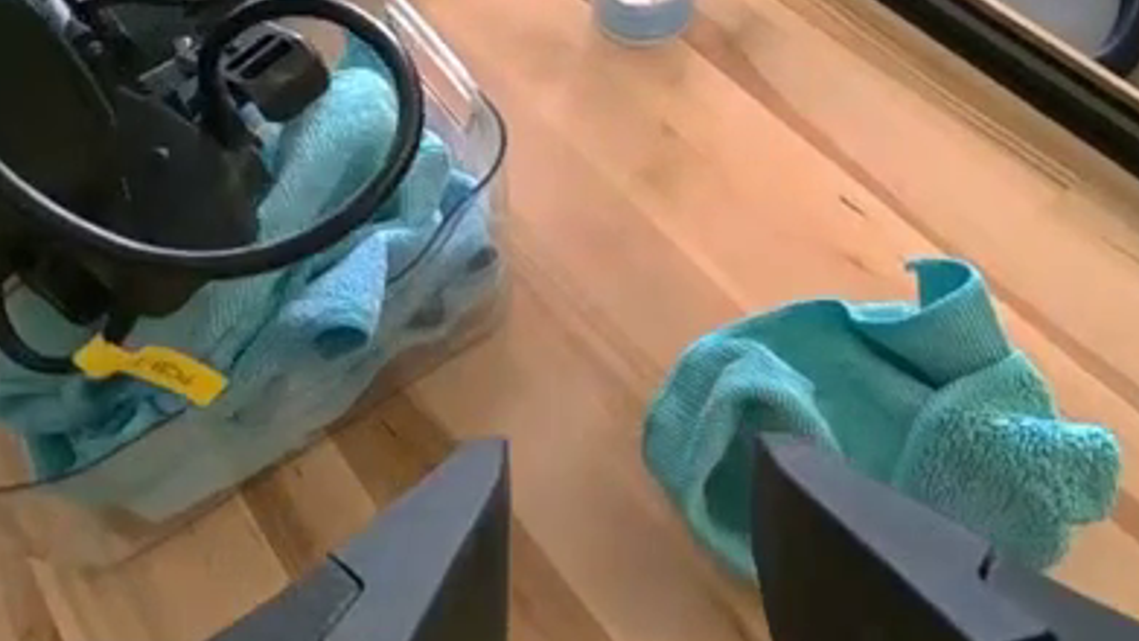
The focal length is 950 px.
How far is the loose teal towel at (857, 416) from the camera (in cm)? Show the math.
Real size: about 14.3 cm
Edge pixels: (644, 423), (1057, 411)
Apparent size = sqrt((1057 - 644)^2 + (423 - 411)^2) = 413 px
Distance = focal length * real size / apparent size = 950 * 14.3 / 413 = 32.9 cm
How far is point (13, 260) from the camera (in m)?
0.299
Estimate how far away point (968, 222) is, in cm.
43.4
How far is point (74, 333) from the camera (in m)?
0.318
